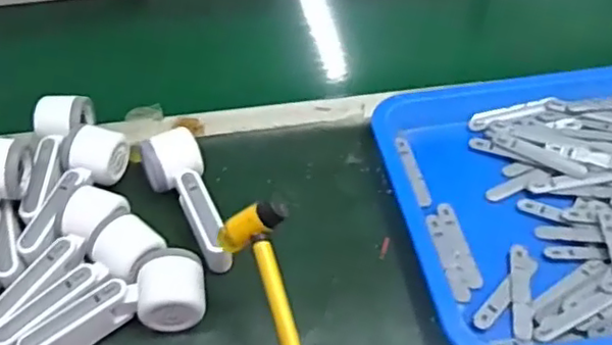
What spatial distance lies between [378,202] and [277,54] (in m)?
1.062

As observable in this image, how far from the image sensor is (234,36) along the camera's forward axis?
1548 millimetres

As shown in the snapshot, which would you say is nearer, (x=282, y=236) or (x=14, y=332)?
(x=14, y=332)

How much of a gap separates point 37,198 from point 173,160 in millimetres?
143

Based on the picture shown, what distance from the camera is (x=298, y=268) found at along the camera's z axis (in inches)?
24.87

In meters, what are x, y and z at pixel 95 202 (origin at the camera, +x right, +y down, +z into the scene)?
(-0.206, 0.029, 0.606)

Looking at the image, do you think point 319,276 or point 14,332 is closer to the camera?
point 14,332

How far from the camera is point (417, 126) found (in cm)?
73.1

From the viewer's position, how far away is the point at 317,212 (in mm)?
673

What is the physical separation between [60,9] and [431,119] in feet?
2.739

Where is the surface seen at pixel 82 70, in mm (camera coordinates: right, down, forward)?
(-481, -217, 1332)

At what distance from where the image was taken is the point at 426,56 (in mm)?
1808

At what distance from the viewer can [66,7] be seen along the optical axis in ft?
4.051

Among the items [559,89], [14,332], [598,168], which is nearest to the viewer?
[14,332]

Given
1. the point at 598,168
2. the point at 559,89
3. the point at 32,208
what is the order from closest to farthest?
the point at 32,208
the point at 598,168
the point at 559,89

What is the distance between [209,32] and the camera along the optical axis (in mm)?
1505

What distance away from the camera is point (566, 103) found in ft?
2.451

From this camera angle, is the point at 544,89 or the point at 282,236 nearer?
the point at 282,236

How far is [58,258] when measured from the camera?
0.572 metres

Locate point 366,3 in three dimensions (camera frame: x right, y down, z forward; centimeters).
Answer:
(15.7, -46.0, 178.8)

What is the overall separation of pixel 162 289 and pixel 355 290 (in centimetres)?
18.2

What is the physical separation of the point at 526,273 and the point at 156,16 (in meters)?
1.046

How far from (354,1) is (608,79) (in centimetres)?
109.7
